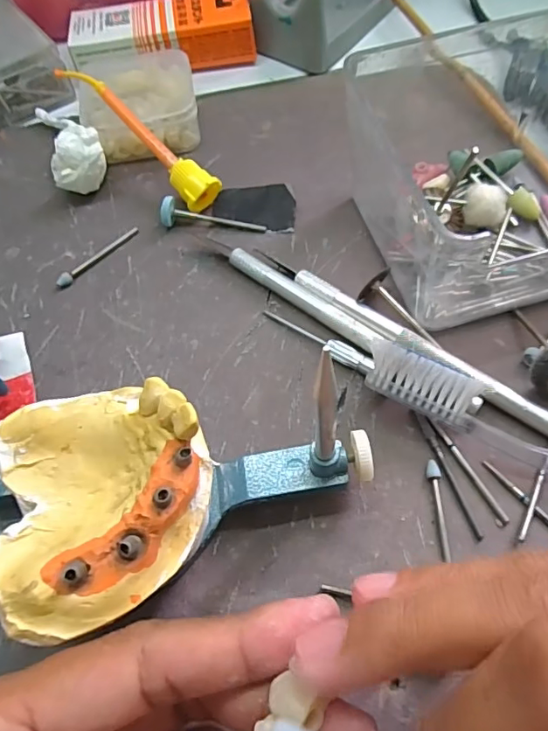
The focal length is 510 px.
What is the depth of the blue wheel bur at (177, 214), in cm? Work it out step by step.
Edge pixels: (162, 198), (266, 232)
True size: about 4.8 cm
Size in the image = sqrt((266 - 162)^2 + (232 - 198)^2) = 109 px
Depth = focal length * true size / size in the image = 510 * 4.8 / 109 = 22.5 cm
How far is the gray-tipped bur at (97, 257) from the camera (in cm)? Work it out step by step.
Edge pixels: (56, 287), (135, 227)
True size: about 4.4 cm
Size in the image = sqrt((135 - 56)^2 + (287 - 227)^2) = 99 px
Depth = focal length * true size / size in the image = 510 * 4.4 / 99 = 22.7 cm
